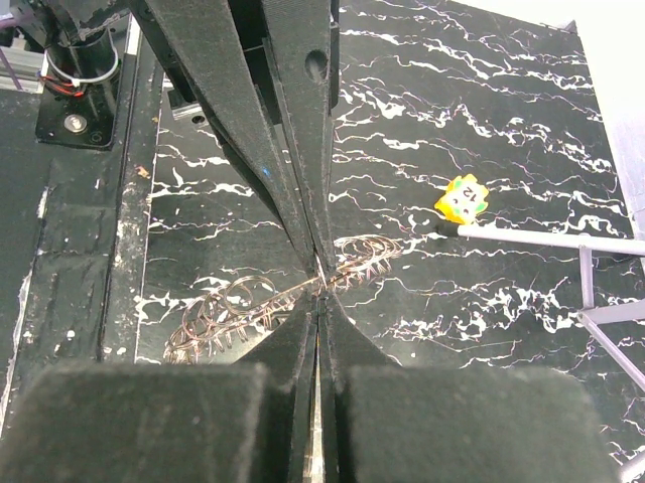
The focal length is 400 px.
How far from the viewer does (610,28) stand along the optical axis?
2.242 ft

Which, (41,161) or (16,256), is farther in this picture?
(41,161)

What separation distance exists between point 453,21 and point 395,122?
24.4cm

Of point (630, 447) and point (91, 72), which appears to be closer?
point (91, 72)

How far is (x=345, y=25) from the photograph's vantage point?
560 mm

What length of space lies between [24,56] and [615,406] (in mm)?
806

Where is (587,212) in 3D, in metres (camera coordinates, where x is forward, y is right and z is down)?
(0.598, 0.404, -0.050)

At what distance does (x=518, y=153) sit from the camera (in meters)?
0.590

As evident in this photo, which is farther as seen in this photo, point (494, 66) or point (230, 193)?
point (494, 66)

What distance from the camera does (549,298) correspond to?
20.83 inches

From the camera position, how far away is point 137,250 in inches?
15.73

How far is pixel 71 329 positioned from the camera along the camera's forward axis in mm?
358

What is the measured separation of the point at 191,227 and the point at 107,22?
0.200 meters

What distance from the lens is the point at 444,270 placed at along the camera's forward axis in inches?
19.34

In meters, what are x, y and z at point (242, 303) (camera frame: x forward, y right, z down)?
(0.406, -0.083, 0.060)

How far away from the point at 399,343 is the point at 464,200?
20.4 cm

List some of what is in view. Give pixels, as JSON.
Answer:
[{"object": "keyring", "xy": [234, 315]}]

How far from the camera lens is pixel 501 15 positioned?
674 millimetres
